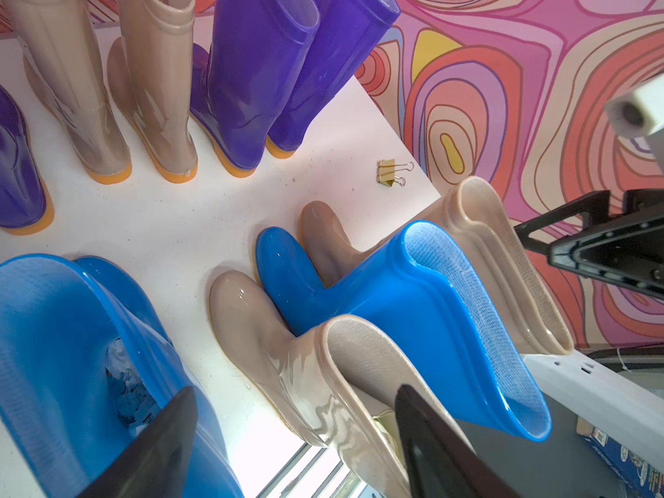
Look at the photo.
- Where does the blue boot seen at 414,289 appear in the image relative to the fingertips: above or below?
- above
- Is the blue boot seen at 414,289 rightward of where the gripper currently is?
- yep
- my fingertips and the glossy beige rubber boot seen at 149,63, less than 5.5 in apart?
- nope
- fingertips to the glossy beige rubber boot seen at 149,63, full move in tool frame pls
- left 13.4 cm, up 11.2 cm, forward 23.6 cm
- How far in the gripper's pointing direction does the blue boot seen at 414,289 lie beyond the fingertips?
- 11.0 cm
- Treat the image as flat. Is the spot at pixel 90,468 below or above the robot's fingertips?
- below
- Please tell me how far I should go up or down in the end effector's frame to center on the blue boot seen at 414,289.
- down 3.4 cm
